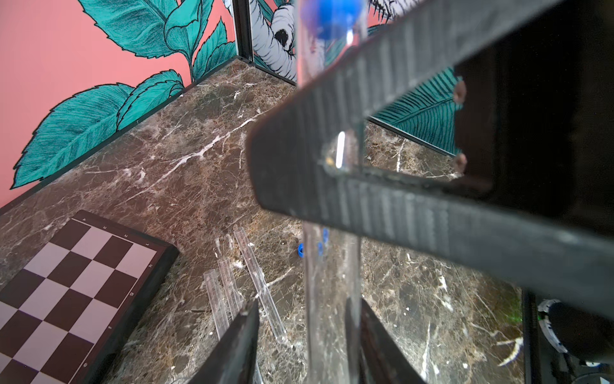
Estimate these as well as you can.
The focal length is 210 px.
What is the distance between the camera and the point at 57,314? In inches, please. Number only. 9.1
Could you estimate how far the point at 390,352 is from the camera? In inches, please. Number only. 2.5
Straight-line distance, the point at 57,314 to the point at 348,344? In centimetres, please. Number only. 33.8
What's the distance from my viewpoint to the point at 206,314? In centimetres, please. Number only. 27.1
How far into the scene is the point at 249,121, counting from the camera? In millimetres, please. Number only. 461
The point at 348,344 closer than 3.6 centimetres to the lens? No.
